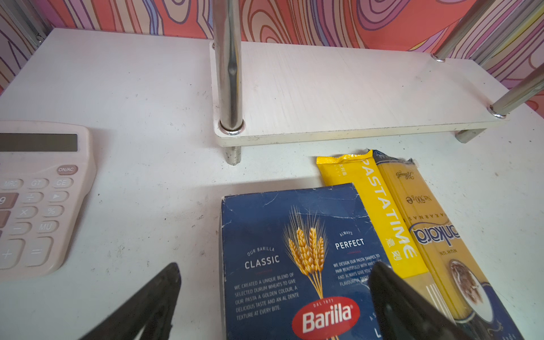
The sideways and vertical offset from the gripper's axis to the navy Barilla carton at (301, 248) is 2.4 cm right and 4.2 cm down.
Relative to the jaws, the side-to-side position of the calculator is 23.9 cm left.
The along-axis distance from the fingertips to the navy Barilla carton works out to 5.3 cm.
